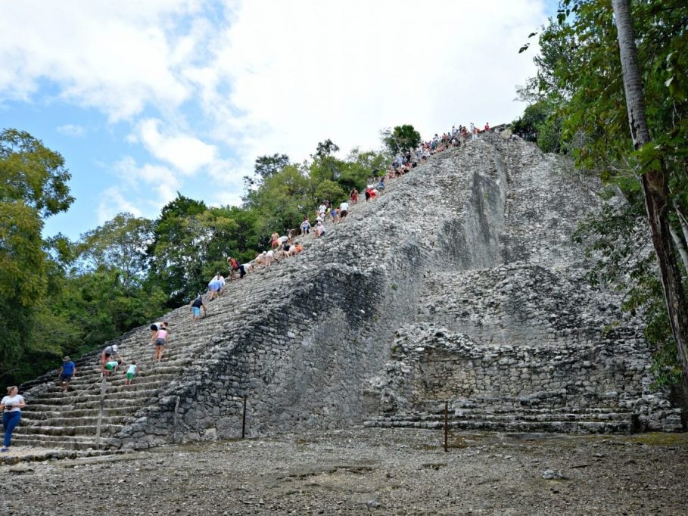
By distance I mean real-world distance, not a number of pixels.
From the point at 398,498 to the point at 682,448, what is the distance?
406 cm

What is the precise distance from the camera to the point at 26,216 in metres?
10.1

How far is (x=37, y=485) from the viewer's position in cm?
487

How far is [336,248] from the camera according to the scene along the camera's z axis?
43.6ft

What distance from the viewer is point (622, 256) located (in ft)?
23.5

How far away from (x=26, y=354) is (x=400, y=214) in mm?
11745

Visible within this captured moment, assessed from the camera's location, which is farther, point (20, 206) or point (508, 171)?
point (508, 171)

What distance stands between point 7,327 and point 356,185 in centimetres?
2167

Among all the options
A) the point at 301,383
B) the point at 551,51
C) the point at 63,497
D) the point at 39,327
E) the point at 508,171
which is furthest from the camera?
the point at 508,171

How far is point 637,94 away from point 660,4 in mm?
1036

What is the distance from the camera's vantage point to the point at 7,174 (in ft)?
35.9

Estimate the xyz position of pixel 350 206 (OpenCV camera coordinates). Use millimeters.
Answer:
(247, -2029, 20202)

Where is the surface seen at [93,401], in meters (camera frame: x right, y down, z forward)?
(-4.41, 2.53, 9.03)

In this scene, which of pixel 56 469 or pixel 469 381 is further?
pixel 469 381

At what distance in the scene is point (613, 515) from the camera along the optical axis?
375cm

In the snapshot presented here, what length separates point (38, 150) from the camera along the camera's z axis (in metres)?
12.0

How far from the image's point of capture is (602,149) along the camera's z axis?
596 cm

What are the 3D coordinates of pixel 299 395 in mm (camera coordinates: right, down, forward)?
(-853, 2634, 9771)

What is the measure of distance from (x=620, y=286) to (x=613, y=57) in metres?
3.11

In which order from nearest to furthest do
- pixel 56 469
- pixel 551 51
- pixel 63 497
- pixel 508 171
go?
pixel 63 497, pixel 56 469, pixel 551 51, pixel 508 171

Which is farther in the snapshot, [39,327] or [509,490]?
[39,327]

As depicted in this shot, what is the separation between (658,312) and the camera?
6574 millimetres

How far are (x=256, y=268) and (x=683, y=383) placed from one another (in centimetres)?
1057
